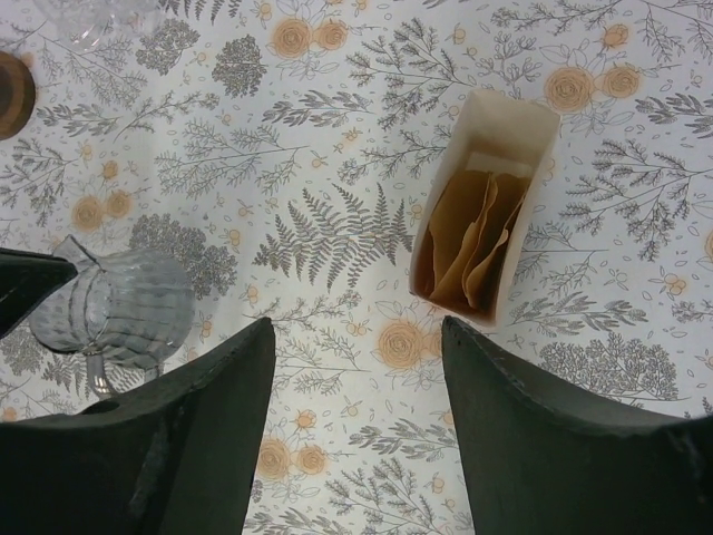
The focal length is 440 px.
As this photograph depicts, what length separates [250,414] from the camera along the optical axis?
115mm

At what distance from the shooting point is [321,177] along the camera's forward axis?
417 mm

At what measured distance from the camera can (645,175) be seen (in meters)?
0.357

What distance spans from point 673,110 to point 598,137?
5.9 cm

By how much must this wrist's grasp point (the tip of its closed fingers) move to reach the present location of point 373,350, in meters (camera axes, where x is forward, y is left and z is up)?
(0.255, -0.014, -0.053)

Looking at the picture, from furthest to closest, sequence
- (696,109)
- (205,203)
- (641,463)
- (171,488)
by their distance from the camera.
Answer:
(205,203)
(696,109)
(171,488)
(641,463)

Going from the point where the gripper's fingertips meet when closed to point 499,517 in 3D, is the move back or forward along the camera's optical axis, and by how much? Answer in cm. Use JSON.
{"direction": "back", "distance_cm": 6.0}

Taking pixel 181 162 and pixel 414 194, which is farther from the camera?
pixel 181 162

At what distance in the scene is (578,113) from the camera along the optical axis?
14.51 inches

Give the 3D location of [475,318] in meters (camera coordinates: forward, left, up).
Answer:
(0.259, -0.068, -0.027)

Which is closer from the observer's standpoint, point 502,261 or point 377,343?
point 502,261

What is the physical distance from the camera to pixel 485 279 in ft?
0.936

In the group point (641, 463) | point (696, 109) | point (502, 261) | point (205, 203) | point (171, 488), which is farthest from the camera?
point (205, 203)

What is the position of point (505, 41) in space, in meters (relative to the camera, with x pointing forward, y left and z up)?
(0.382, -0.127, 0.203)

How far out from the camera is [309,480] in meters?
0.417

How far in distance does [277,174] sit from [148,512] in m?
0.387

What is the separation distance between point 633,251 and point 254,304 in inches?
13.46

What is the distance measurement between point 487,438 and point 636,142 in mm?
361

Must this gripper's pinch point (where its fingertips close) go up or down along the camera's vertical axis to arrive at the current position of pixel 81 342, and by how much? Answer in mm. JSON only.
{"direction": "down", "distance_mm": 33}

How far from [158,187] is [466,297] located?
34.4 centimetres

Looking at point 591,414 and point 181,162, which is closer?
point 591,414

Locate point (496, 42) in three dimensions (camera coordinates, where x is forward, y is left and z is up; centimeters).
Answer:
(38.4, -12.0, 20.3)

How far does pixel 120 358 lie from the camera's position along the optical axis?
0.351 meters

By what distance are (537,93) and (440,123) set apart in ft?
0.281

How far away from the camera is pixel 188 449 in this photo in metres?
0.076

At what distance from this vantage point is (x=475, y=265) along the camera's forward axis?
0.940ft

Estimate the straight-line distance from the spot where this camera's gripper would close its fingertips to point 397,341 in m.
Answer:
0.257
